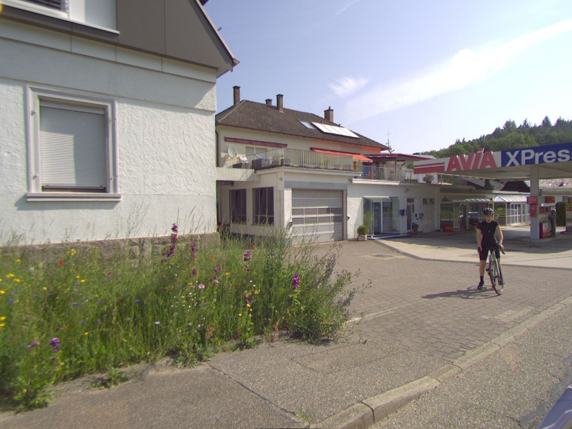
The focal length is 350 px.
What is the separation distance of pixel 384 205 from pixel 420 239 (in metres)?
4.63

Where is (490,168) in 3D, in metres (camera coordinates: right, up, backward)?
(15.00, 3.21, -25.65)

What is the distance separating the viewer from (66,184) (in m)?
6.34

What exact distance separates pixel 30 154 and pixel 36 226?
112cm

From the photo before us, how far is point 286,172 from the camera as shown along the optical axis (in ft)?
60.7

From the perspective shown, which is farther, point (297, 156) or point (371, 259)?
point (297, 156)

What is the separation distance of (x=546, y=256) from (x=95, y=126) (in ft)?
49.2

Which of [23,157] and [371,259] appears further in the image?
[371,259]

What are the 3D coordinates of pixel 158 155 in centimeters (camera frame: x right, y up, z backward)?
(-252, 113, -707)

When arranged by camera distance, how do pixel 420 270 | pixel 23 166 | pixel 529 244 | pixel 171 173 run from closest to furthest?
pixel 23 166 < pixel 171 173 < pixel 420 270 < pixel 529 244

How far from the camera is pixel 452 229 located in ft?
91.2

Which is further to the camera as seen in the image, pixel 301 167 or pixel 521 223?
pixel 521 223

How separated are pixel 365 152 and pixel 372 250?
17836 mm

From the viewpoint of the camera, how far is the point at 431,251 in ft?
51.5

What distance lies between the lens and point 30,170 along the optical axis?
5.88 m

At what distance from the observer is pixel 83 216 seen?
249 inches

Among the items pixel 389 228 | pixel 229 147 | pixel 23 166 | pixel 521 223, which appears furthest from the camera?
pixel 521 223

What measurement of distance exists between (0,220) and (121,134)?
2303mm

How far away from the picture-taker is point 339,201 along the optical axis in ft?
70.7

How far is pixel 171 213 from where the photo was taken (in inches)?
284

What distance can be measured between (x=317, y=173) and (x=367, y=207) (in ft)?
19.1

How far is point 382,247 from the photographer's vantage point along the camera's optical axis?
17.9 meters

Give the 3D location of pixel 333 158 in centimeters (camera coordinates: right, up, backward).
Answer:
(283, 316, -2077)
